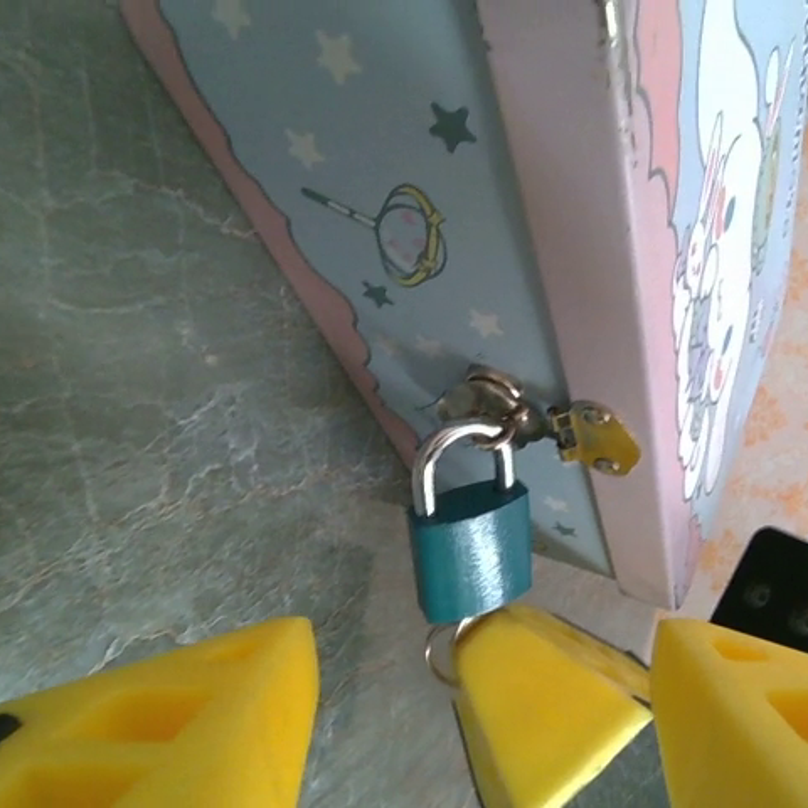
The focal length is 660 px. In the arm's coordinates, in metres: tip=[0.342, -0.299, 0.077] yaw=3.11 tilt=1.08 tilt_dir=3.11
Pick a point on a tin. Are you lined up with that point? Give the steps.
Tin: at (433, 186)
Spot straight below the gripper: (180, 528)
Error right in the picture ≈ 0.019 m
Error up in the picture ≈ 0.060 m
Picture right, in the arm's axes = (cos(yaw), sin(yaw)) = (cos(3.11), sin(3.11)) = (-1.000, 0.032)
Picture up, in the arm's axes = (-sin(yaw), cos(yaw)) = (-0.032, -1.000)
Move = error right · picture right + error up · picture up = 0.019 · (-1.000, 0.032) + 0.060 · (-0.032, -1.000) = (-0.021, -0.059) m
Goal = tip + move = (0.342, -0.299) + (-0.021, -0.059) = (0.321, -0.358) m
Distance to move = √((-0.021)² + (-0.059)²) = 0.063 m
Lined up (within 0.02 m)? 0.063 ≥ 0.02, so no
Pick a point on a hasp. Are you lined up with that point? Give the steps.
Hasp: at (487, 399)
Spot straight below the gripper: (180, 528)
Error right in the picture ≈ 0.037 m
Error up in the picture ≈ 0.020 m
Picture right, in the arm's axes = (cos(yaw), sin(yaw)) = (cos(3.11), sin(3.11)) = (-1.000, 0.032)
Picture up, in the arm's axes = (-sin(yaw), cos(yaw)) = (-0.032, -1.000)
Move = error right · picture right + error up · picture up = 0.037 · (-1.000, 0.032) + 0.020 · (-0.032, -1.000) = (-0.038, -0.019) m
Goal = tip + move = (0.342, -0.299) + (-0.038, -0.019) = (0.304, -0.318) m
Distance to move = √((-0.038)² + (-0.019)²) = 0.042 m
Lined up (within 0.02 m)? 0.042 ≥ 0.02, so no
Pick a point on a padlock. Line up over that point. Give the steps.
Padlock: at (470, 547)
Spot straight below the gripper: (180, 528)
Error right in the picture ≈ 0.027 m
Error up in the picture ≈ -0.007 m
Picture right, in the arm's axes = (cos(yaw), sin(yaw)) = (cos(3.11), sin(3.11)) = (-1.000, 0.032)
Picture up, in the arm's axes = (-sin(yaw), cos(yaw)) = (-0.032, -1.000)
Move = error right · picture right + error up · picture up = 0.027 · (-1.000, 0.032) + (-0.007) · (-0.032, -1.000) = (-0.027, 0.008) m
Goal = tip + move = (0.342, -0.299) + (-0.027, 0.008) = (0.315, -0.291) m
Distance to move = √((-0.027)² + 0.008²) = 0.028 m
Lined up to begin with (within 0.02 m)? 0.028 ≥ 0.02, so no
